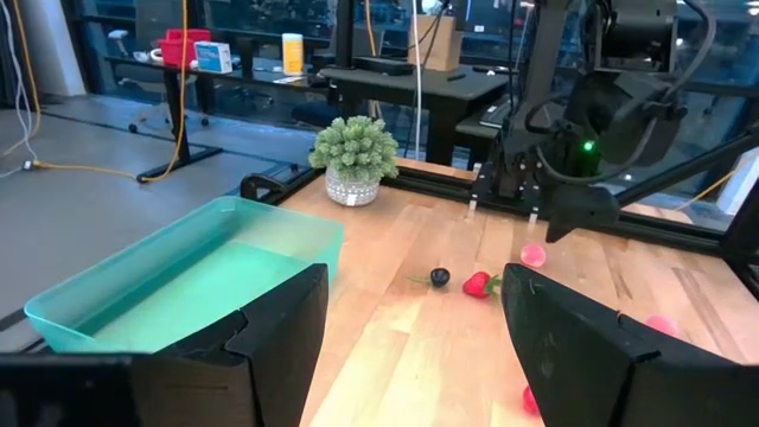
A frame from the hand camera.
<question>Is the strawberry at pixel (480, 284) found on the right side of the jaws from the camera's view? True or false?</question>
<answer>True.</answer>
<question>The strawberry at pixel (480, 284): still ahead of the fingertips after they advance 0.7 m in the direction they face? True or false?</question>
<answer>False.</answer>
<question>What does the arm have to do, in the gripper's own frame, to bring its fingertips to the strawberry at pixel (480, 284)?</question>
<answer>0.109 m to the right; 0.182 m down; 0.318 m forward.</answer>
